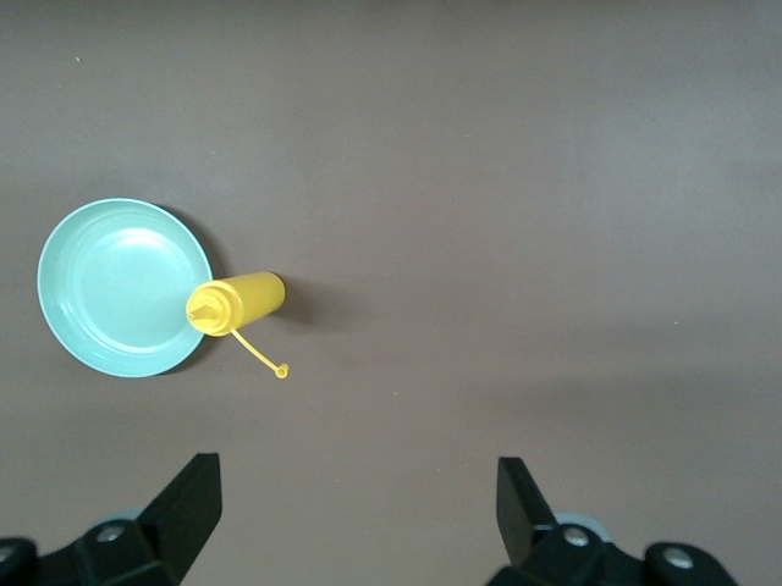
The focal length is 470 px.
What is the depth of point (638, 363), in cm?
52.3
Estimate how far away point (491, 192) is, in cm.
50.8
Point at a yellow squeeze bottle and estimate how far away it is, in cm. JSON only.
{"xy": [221, 305], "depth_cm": 38.5}
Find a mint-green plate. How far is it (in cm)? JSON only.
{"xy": [120, 267], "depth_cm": 53.0}
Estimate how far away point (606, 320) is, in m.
0.519
